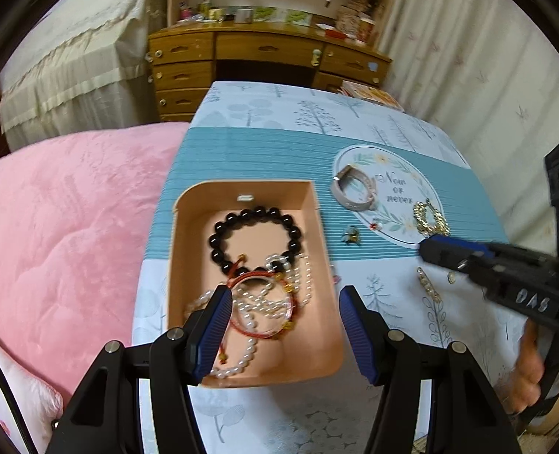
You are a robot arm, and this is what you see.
further back: the peach box at (322, 241) or the spot at pixel (310, 100): the spot at pixel (310, 100)
the spot at pixel (244, 147) range from camera: 12.4 inches
distance from camera to the spot at pixel (184, 201): 7.8 inches
distance between the peach box at (322, 241) and the spot at pixel (184, 201): 5.2 inches
